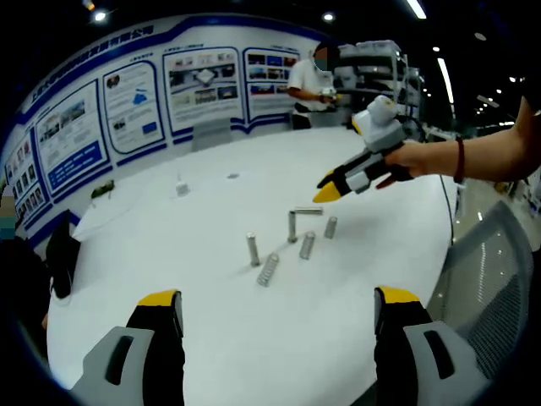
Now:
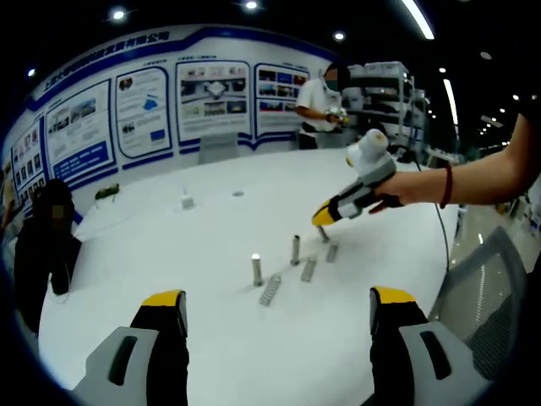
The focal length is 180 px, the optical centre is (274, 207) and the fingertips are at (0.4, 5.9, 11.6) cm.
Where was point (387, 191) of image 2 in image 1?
[398, 161]
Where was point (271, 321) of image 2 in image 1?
[270, 302]
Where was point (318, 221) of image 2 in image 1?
[322, 196]
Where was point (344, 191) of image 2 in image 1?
[350, 161]
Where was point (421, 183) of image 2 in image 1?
[431, 154]
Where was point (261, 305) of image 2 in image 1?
[259, 286]
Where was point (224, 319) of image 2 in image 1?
[221, 303]
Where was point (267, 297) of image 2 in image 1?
[265, 277]
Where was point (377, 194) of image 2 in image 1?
[388, 164]
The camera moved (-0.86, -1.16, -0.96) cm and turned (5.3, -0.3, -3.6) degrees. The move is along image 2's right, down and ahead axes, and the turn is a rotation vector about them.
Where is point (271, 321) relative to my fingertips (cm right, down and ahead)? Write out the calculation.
In image 1: (270, 302)
Lens distortion: too large to triangulate
Depth ~ 20.7 cm
Right of the camera ~ -0.4 cm
Down from the camera ~ 15.4 cm
From the fingertips = (right, down, depth) - fingertips = (-0.4, 15.4, 20.7) - (0.4, 5.9, 11.6) = (-0.8, 9.5, 9.1) cm
Would closing now pinch that exact spot? no
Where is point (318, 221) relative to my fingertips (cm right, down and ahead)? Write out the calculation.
In image 1: (322, 196)
Lens distortion: small
With the camera's turn undone = (322, 196) rotated by (-5.3, 0.3, 3.6) degrees = (323, 216)
Disparity in x = 323 - 318 = 5 px, too small to triangulate
Depth ~ 32.5 cm
Right of the camera = (x - centre x) * depth / focal length = (318 - 274) * 32.5 / 180 = 7.9 cm
Down from the camera = (y - centre y) * depth / focal length = (221 - 207) * 32.5 / 180 = 2.5 cm
From the fingertips = (right, down, depth) - fingertips = (7.9, 2.5, 32.5) - (0.4, 5.9, 11.6) = (7.5, -3.4, 20.9) cm
Would closing now pinch that exact spot? no
